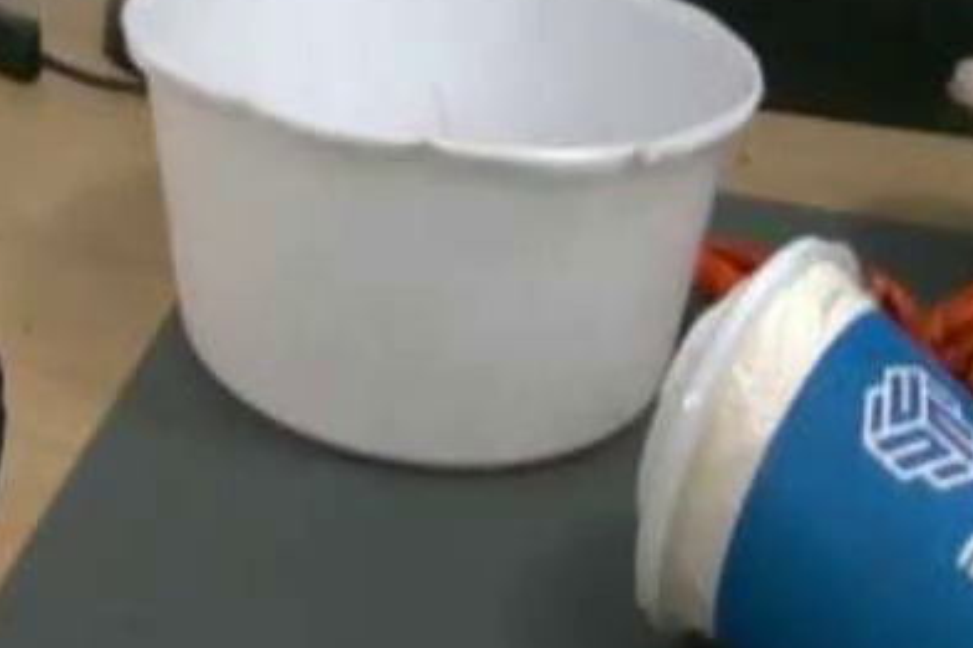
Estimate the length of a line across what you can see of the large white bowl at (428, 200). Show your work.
Real size ≈ 17.7 cm
Edge pixels: (159, 155), (698, 245)
Size in pixels = √((698 - 159)² + (245 - 155)²) = 546 px
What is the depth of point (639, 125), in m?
0.49
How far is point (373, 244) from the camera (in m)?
0.35
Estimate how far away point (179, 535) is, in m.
0.35
